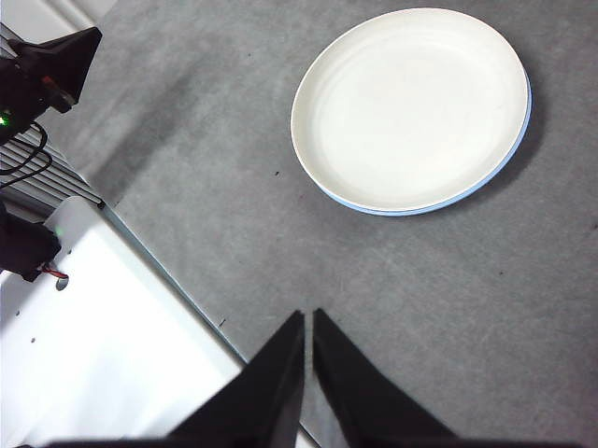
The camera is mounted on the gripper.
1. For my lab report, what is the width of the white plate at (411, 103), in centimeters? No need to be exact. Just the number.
20
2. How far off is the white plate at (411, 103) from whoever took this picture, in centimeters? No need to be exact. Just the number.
39
